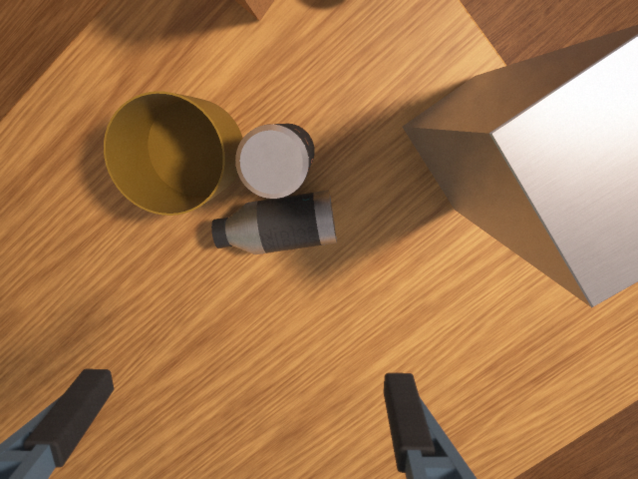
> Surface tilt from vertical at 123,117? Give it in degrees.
0
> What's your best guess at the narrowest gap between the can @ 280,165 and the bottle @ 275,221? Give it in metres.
0.015
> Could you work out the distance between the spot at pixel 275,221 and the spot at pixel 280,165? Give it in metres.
0.103
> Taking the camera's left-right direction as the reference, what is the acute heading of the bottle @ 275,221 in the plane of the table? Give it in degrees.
9
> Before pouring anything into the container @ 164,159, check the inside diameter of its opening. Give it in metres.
0.096
